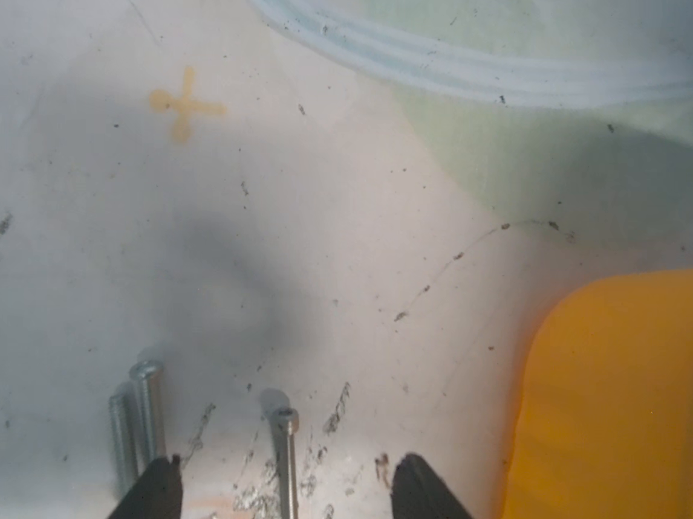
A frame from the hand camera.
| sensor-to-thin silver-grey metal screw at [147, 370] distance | 124 mm |
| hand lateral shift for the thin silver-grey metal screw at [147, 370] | Left by 42 mm |
